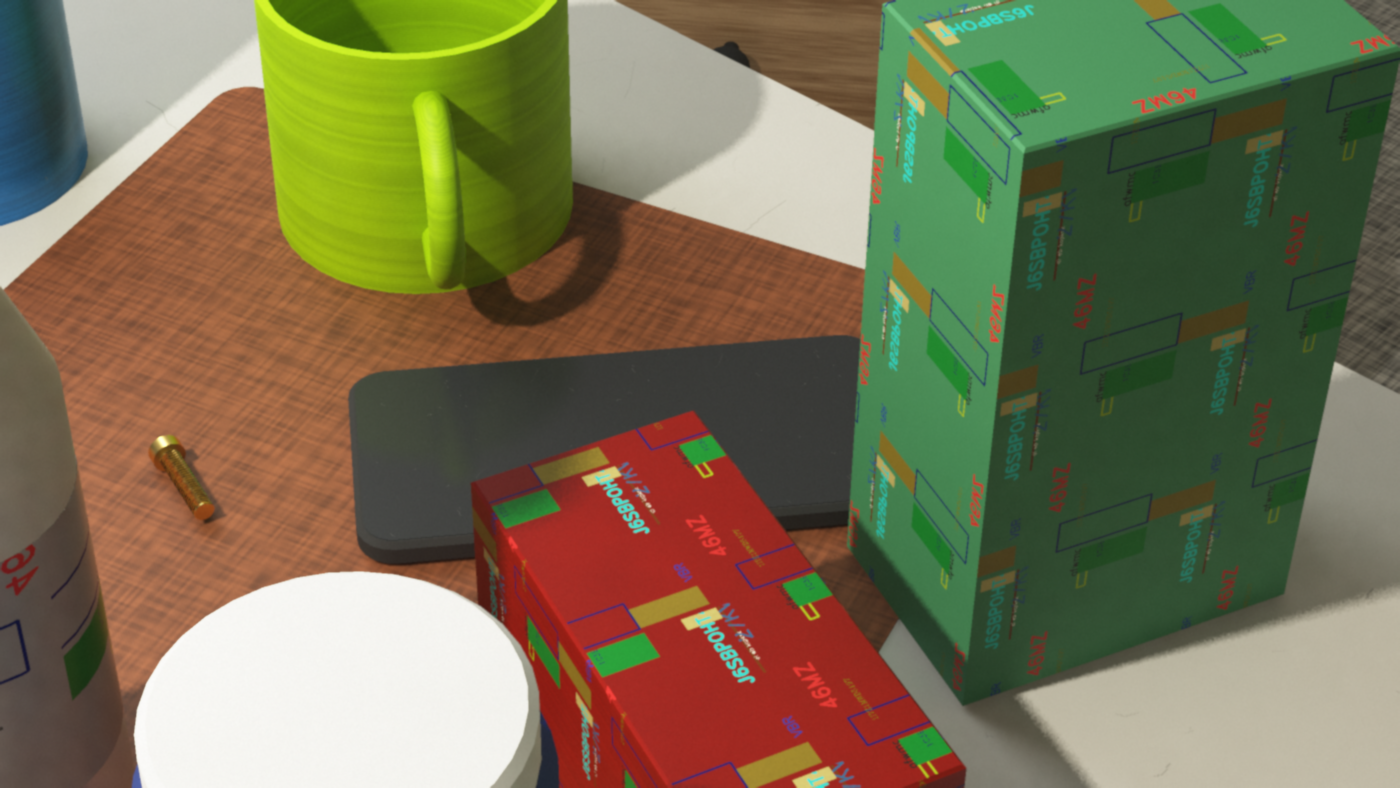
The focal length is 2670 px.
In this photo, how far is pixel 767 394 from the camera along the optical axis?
29.47 inches

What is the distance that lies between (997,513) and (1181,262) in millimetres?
74

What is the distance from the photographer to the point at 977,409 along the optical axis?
615 millimetres

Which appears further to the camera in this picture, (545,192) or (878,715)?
(545,192)

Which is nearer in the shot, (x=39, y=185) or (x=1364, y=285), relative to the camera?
(x=39, y=185)

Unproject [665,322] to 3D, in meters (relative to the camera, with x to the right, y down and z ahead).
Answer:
(-0.010, -0.021, 0.785)

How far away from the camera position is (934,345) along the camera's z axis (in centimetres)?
62.7

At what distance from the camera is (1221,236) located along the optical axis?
0.60 meters

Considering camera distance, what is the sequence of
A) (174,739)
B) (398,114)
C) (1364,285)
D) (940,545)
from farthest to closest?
(1364,285) → (398,114) → (940,545) → (174,739)

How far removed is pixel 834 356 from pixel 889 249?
5.05 inches

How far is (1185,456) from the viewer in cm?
64.7

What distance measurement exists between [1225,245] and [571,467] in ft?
0.53

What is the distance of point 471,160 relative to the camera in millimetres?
768

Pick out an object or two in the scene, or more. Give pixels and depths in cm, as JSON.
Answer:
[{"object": "bolt", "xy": [180, 474], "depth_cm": 72.3}, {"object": "box", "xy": [1101, 313], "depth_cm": 60.1}]

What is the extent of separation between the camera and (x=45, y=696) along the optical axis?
572mm

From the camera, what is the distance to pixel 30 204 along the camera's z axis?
819mm

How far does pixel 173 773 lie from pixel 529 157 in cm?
35.1

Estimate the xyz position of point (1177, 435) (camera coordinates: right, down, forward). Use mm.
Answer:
(114, 10, 641)
